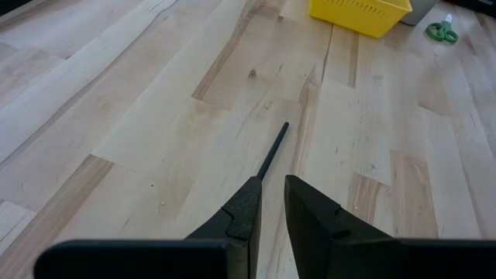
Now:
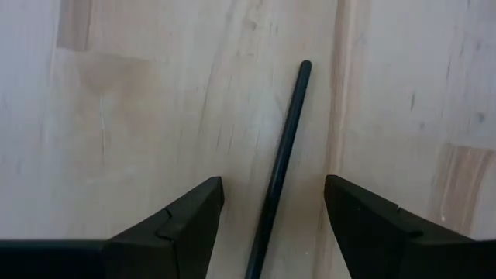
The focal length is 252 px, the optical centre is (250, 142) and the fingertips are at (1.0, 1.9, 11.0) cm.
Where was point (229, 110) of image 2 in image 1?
[247, 140]
